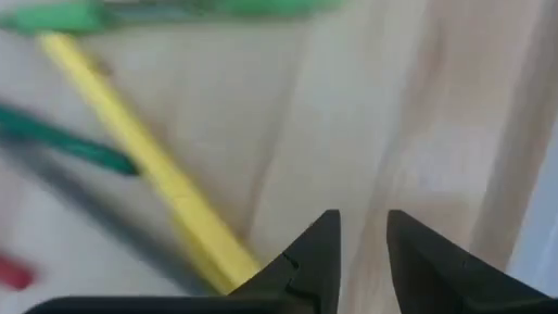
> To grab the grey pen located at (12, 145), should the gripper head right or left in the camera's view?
Left.
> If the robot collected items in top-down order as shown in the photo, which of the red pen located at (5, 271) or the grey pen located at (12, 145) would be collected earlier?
The grey pen.
